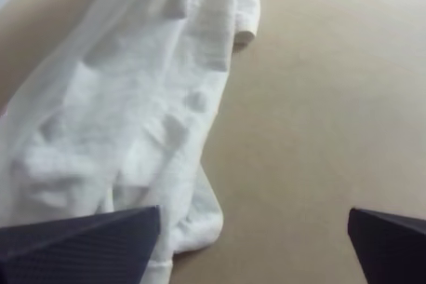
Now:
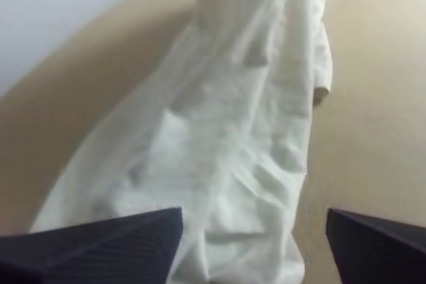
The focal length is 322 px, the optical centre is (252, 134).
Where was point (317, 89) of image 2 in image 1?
[241, 35]
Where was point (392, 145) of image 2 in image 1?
[321, 90]
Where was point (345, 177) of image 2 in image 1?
[268, 123]
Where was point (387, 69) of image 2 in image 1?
[318, 13]
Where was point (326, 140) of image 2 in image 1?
[249, 85]
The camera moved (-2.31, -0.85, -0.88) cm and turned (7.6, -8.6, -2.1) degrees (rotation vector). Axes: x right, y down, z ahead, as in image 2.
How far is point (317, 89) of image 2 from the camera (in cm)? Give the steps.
Match in image 1: (241, 35)
Lens distortion: small
Without the rotation = (241, 35) rotated by (-7.6, 8.6, 2.1) degrees = (292, 80)
Parallax in x = 292 - 317 = -25 px
Pixels from centre = 292 - 252 = 40 px
Depth = (focal length * move right - pixels from centre * move ahead) / parallax = (322 * (-2.31) - 40 * (-0.88)) / (-25) = (-743.82 - (-35.2)) / (-25) = -708.62 / (-25) = 28.3 cm
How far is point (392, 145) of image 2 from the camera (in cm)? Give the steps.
Match in image 1: (321, 90)
Lens distortion: too large to triangulate
Estimated depth ~ 23.1 cm
